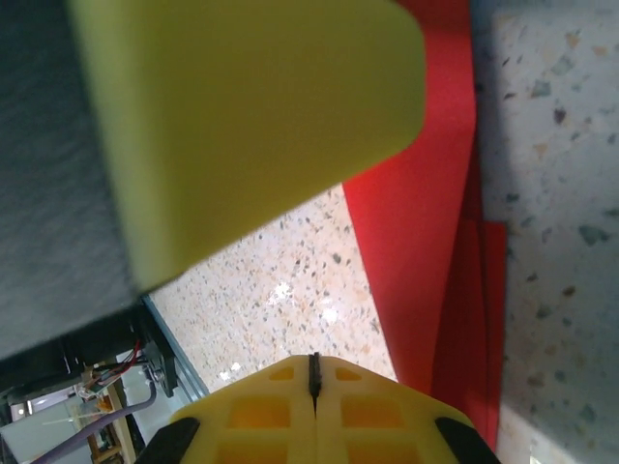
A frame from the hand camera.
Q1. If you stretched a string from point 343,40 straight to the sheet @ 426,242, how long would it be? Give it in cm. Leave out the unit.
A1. 6.0

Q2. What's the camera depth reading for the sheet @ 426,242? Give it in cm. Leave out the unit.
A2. 8.9

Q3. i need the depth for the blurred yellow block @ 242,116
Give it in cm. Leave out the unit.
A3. 3.4

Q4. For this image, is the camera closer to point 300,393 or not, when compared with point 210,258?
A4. yep

